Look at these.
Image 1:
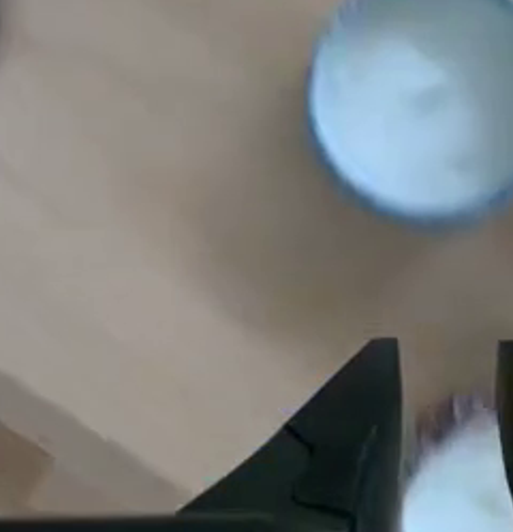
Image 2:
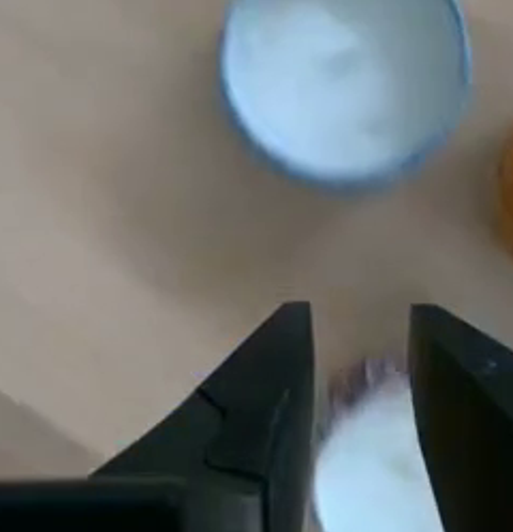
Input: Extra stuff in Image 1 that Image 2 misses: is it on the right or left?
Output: left
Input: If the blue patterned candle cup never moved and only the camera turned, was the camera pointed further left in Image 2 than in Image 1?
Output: no
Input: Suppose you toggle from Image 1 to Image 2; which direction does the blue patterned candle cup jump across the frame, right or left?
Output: left
